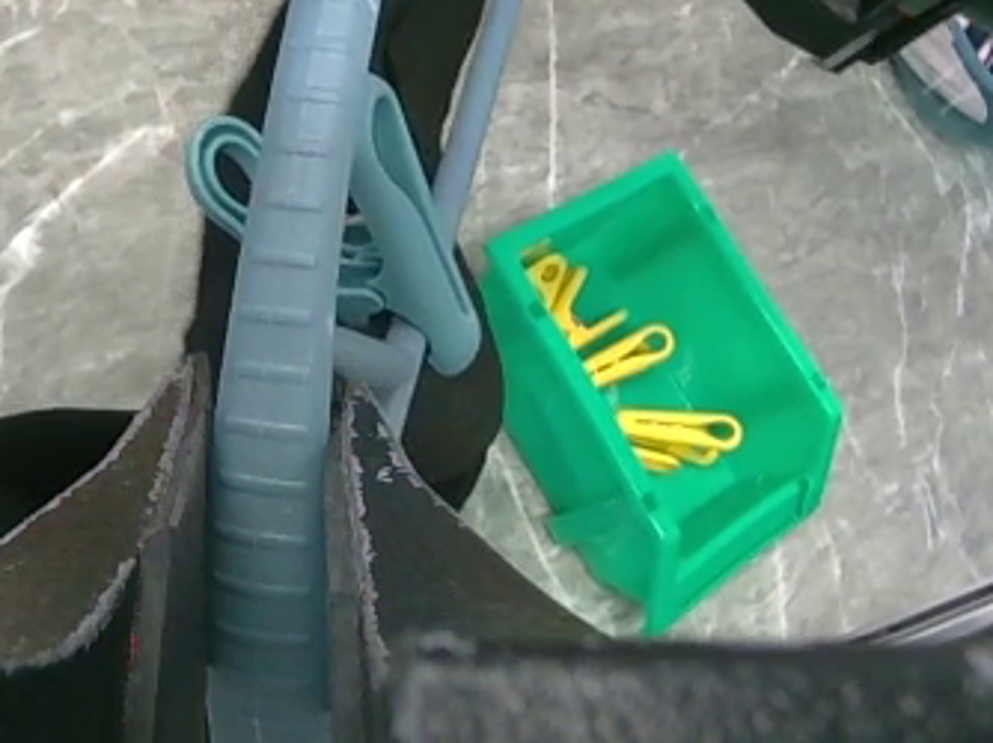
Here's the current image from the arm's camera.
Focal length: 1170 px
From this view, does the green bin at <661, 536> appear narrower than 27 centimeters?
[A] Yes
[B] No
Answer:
[A] Yes
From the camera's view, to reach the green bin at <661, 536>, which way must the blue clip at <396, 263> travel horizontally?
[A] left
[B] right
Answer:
[B] right
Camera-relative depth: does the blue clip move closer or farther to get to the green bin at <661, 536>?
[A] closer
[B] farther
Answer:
[B] farther
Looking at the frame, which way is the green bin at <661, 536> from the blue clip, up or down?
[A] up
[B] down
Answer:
[B] down
